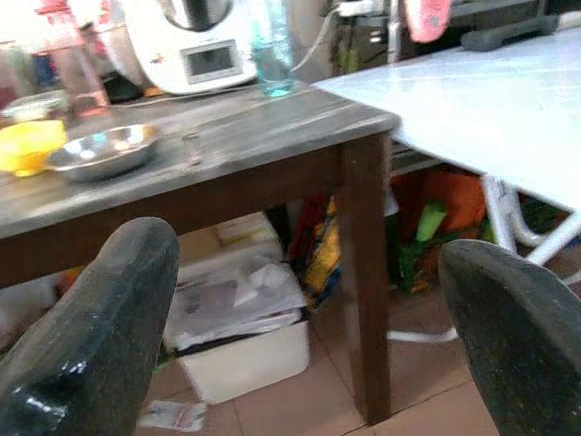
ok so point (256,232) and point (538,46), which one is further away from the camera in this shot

point (256,232)

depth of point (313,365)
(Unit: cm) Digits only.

108.6

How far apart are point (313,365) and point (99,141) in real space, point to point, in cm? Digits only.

79.1

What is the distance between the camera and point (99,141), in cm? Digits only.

58.8

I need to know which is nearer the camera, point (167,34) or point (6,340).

point (167,34)

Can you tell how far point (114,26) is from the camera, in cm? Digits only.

93.9

